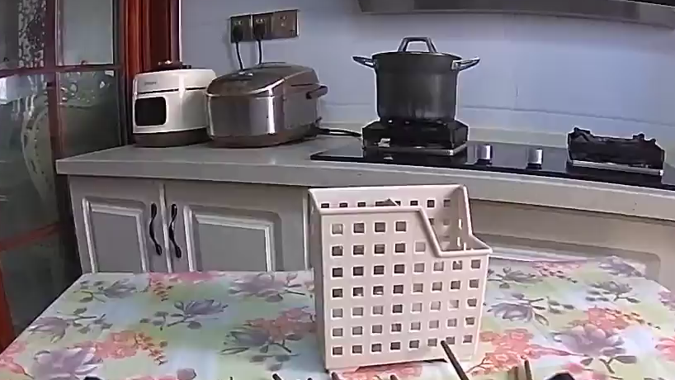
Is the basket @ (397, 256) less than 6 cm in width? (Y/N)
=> N
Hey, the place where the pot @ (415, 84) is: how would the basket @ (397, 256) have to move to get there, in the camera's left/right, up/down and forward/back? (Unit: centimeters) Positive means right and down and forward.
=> +13.6, -35.3, +66.6
